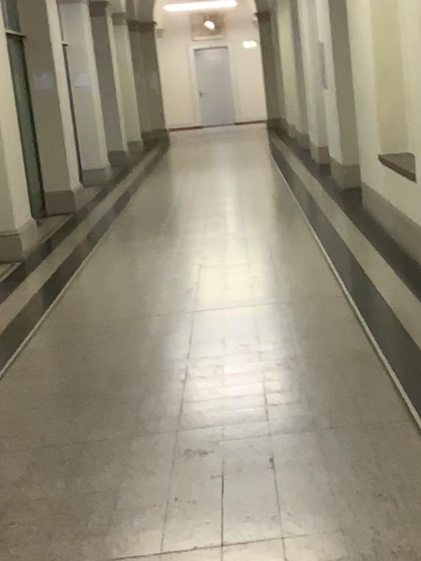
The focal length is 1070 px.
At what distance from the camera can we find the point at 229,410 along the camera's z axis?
486 centimetres

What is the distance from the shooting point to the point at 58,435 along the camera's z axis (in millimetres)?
4814

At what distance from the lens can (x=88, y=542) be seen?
371 cm

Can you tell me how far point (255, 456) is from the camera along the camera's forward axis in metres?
4.30
